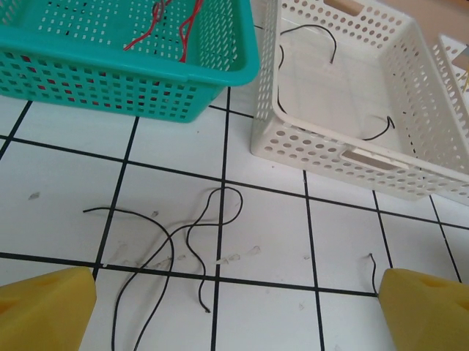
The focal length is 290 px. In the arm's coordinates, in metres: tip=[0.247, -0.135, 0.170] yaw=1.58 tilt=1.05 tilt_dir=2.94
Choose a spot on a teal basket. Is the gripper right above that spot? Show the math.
Teal basket: at (64, 56)
Where the gripper would land: (164, 323)
Gap right in the picture ≈ -0.101 m
Gap up in the picture ≈ 0.150 m
Picture right, in the arm's axes = (cos(yaw), sin(yaw)) = (cos(1.58), sin(1.58)) = (-0.009, 1.000)
Picture up, in the arm's axes = (-sin(yaw), cos(yaw)) = (-1.000, -0.009)
Move = gap right · picture right + gap up · picture up = -0.101 · (-0.009, 1.000) + 0.150 · (-1.000, -0.009) = (-0.149, -0.102) m
Target = tip + move = (0.247, -0.135) + (-0.149, -0.102) = (0.098, -0.237) m
Distance to move = √((-0.149)² + (-0.102)²) = 0.181 m
Lined up (within 0.02 m)? 0.181 ≥ 0.02, so no
